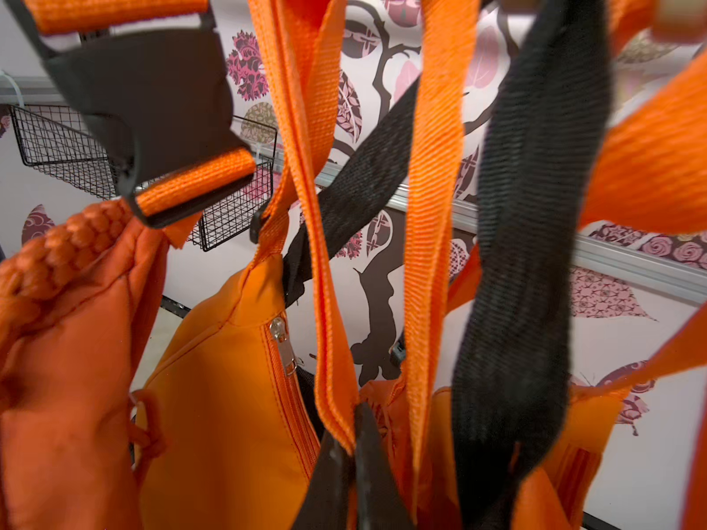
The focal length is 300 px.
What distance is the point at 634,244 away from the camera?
36.9 cm

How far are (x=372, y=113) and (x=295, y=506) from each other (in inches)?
16.33

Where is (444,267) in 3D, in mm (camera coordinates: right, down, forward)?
(24, 1, 80)

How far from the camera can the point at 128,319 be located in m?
0.152

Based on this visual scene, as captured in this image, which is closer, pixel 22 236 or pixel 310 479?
pixel 310 479

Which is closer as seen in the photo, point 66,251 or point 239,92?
point 66,251

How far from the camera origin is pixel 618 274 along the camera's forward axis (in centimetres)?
37.2

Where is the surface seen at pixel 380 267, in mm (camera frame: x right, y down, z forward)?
(48, 3, 529)

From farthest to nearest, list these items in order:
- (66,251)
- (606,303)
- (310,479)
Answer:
(606,303) > (66,251) > (310,479)

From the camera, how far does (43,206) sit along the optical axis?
0.536 m

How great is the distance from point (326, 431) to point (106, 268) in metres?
0.137

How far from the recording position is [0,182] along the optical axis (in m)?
0.475

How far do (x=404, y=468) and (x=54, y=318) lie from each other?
0.517ft

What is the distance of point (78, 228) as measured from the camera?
137 millimetres

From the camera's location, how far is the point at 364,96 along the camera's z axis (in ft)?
1.345

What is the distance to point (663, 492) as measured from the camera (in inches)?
19.73

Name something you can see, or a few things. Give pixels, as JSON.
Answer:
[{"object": "orange strap", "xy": [307, 183]}]

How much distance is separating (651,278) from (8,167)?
0.947m
